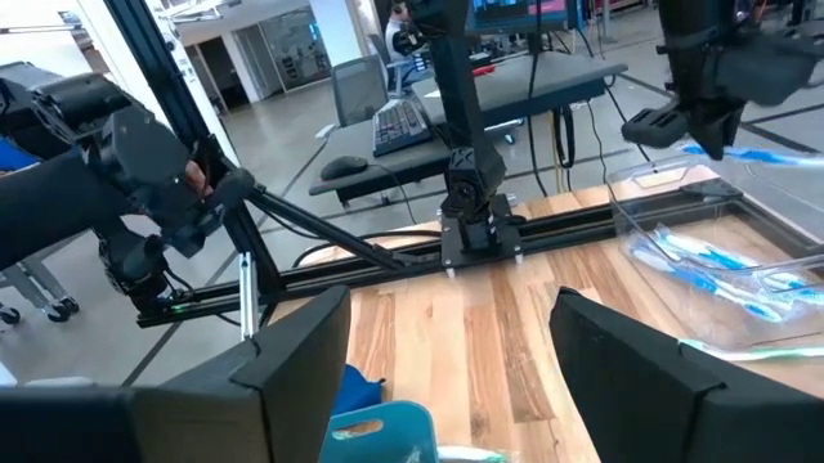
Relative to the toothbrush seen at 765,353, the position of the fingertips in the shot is higher.
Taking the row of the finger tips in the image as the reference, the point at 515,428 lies below it.
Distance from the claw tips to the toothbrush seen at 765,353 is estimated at 17.6 inches.
